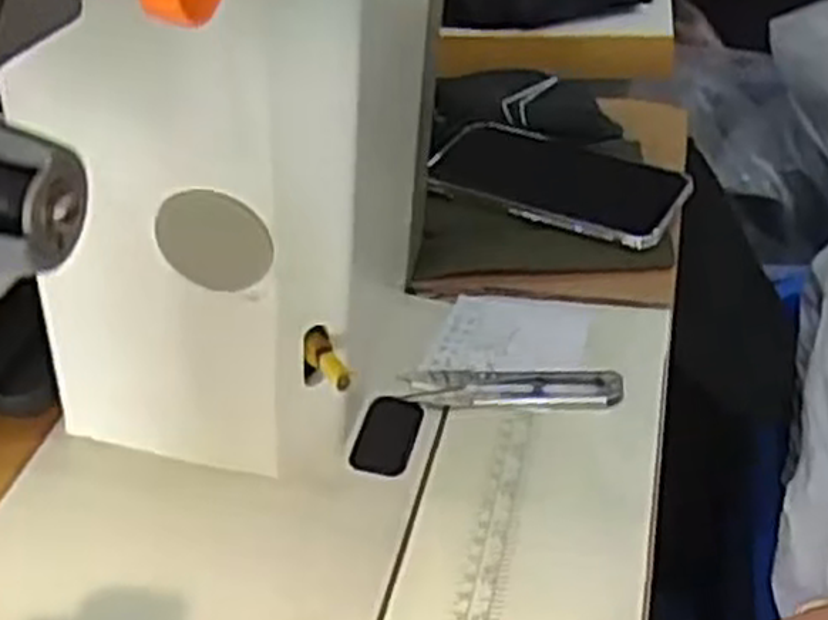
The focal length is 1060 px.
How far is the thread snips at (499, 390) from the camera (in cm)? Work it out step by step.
Opposite edges: (409, 388), (623, 388)
True size across the line of sight ≈ 11.2 cm
Size in the image = 623 − 409 = 214 px
Depth = focal length × true size ÷ size in the image = 1060 × 11.2 ÷ 214 = 55.5 cm
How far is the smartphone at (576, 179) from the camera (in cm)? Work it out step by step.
Opposite edges: (433, 156), (672, 221)
True size across the line of sight ≈ 15.9 cm
Size in the image = √((672 − 433)² + (221 − 156)²) = 248 px
Depth = focal length × true size ÷ size in the image = 1060 × 15.9 ÷ 248 = 68.0 cm
